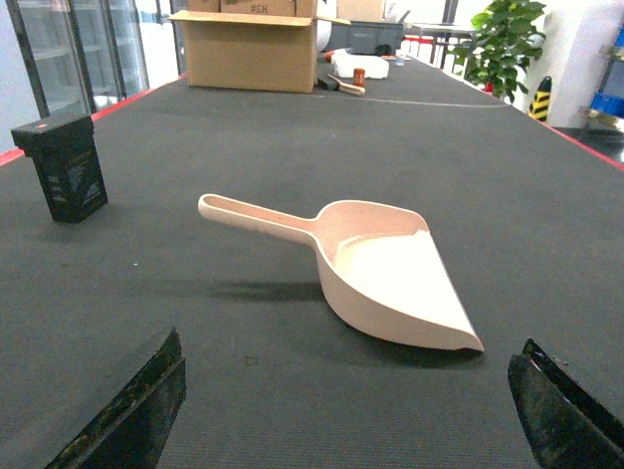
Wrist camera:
depth from camera for the point at (225, 413)
Give it in m.
roughly 0.310 meters
Tell me the distance between the camera and the point at (551, 188). Give it in m.
roughly 0.725 meters
How far back from the lens is the point at (549, 258)? Give it in m.
roughly 0.504 meters
Tell me the distance between the camera and the point at (587, 271). Give it in m.
roughly 0.476 meters
